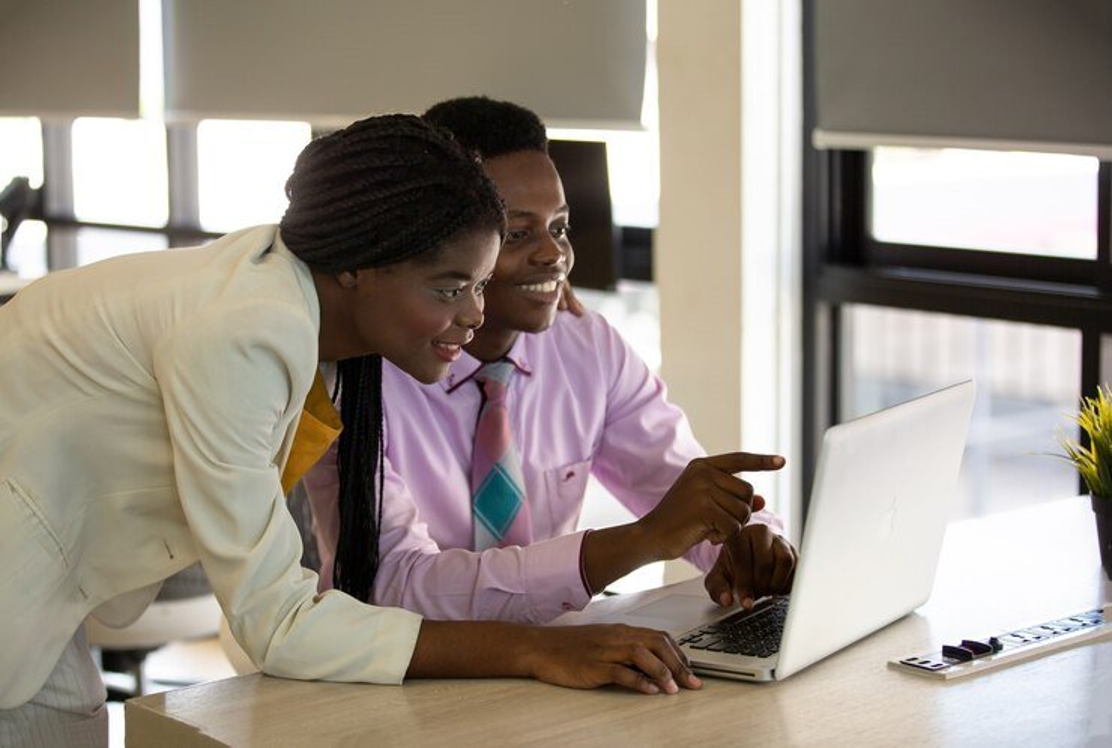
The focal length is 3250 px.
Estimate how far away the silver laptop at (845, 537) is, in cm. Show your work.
Edges: (663, 629), (972, 381)
Physical span ≈ 37.3 cm
Apparent span = √((972 - 663)² + (629 - 381)²) = 396 px
Distance from the camera = focal length · physical span / apparent span = 3250 · 37.3 / 396 = 306.1 cm
